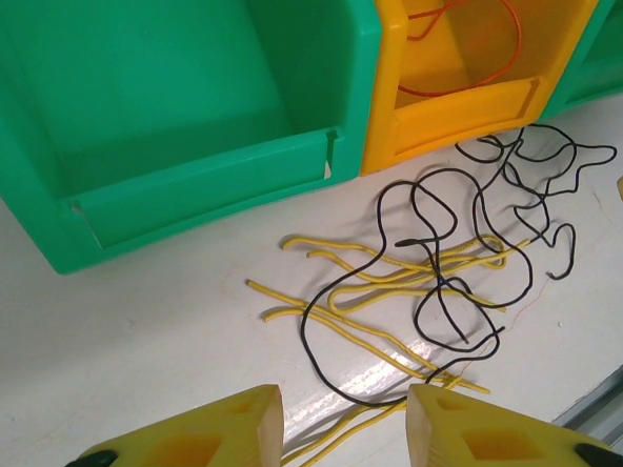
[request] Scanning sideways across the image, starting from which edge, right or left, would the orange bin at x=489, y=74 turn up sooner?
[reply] Right
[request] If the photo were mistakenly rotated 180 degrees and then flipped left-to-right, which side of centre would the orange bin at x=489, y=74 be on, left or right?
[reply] Right
